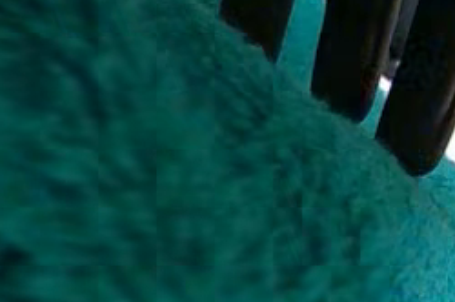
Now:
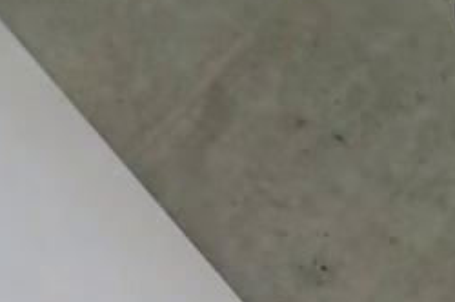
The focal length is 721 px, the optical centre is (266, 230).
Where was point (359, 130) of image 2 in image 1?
out of view
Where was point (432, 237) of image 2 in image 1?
out of view
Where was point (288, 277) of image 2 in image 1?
out of view
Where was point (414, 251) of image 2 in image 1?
out of view
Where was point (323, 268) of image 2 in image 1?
out of view
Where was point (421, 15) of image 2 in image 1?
out of view
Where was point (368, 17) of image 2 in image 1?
out of view
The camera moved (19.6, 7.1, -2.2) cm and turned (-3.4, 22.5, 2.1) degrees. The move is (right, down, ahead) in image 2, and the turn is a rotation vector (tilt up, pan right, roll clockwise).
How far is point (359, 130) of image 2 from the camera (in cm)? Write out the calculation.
Same point in image 1: out of view, so can't triangulate
Estimated depth ≈ 64.3 cm
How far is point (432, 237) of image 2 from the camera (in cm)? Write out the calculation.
Same point in image 1: out of view, so can't triangulate
Estimated depth ≈ 62.2 cm
